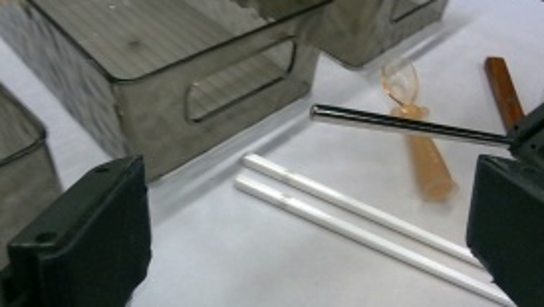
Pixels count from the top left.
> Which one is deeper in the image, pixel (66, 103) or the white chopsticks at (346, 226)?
Pixel (66, 103)
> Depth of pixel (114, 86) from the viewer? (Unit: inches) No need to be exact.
Approx. 8 inches
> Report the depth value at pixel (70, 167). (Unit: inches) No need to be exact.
Approx. 10 inches
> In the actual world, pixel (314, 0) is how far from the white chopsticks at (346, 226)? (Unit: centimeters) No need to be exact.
Approx. 15 centimeters
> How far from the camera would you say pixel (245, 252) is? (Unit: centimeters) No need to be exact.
Approx. 23 centimeters
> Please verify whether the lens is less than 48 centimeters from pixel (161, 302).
Yep
